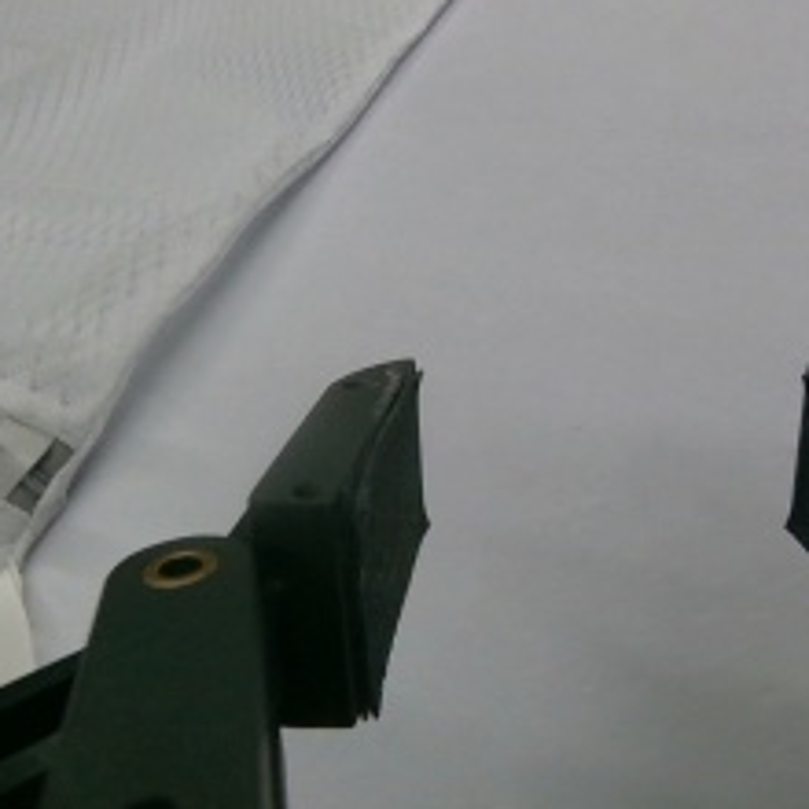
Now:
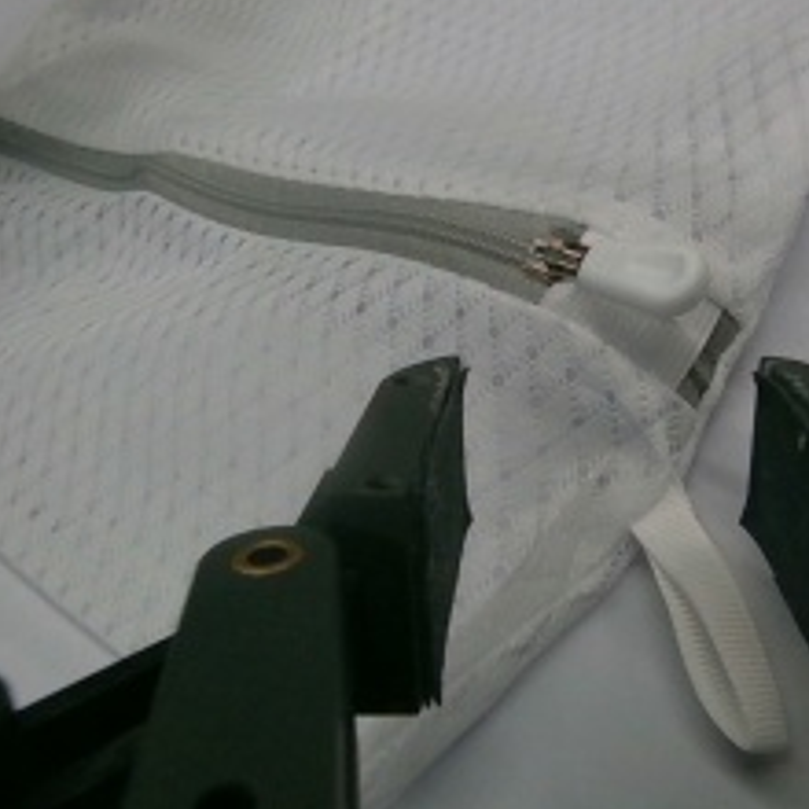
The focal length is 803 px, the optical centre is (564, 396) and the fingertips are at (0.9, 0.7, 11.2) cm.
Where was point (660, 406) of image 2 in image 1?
out of view
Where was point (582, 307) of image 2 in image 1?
out of view
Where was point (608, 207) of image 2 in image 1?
out of view
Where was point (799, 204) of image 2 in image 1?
[129, 361]
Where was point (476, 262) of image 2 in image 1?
out of view
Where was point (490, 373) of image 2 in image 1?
out of view
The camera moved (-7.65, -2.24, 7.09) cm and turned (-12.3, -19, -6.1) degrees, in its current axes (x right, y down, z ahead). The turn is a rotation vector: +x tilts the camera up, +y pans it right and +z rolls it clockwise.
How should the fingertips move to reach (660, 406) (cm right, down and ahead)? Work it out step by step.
Match in image 1: out of view, so can't triangulate
Estimated depth ≈ 12.0 cm
Right of the camera = (x − centre x) × depth ÷ focal length = (660 − 564) × 12.0 ÷ 803 = 1.4 cm
Down from the camera = (y − centre y) × depth ÷ focal length = (406 − 396) × 12.0 ÷ 803 = 0.1 cm
From the fingertips = (right, down, depth) − fingertips = (1.4, 0.1, 12.0) − (0.9, 0.7, 11.2) = (0.5, -0.6, 0.8) cm
Between the fingers? maybe
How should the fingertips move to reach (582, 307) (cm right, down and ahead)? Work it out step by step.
Match in image 1: out of view, so can't triangulate
Estimated depth ≈ 13.1 cm
Right of the camera = (x − centre x) × depth ÷ focal length = (582 − 564) × 13.1 ÷ 803 = 0.3 cm
Down from the camera = (y − centre y) × depth ÷ focal length = (307 − 396) × 13.1 ÷ 803 = -1.5 cm
From the fingertips = (right, down, depth) − fingertips = (0.3, -1.5, 13.1) − (0.9, 0.7, 11.2) = (-0.6, -2.2, 1.9) cm
Between the fingers? no
